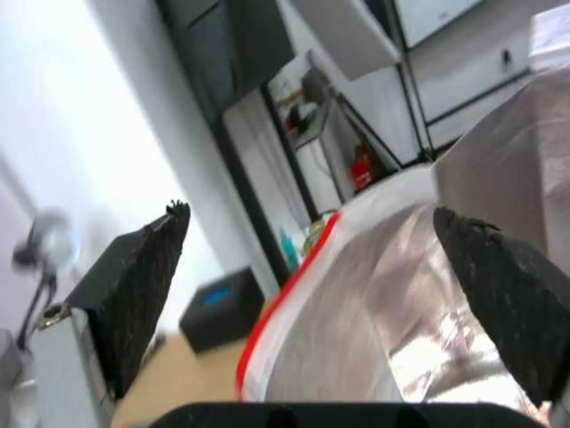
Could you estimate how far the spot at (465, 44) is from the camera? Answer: Maybe 96.3 in.
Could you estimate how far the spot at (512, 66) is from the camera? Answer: Maybe 96.1 in.
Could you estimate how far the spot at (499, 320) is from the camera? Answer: Maybe 3.4 in.
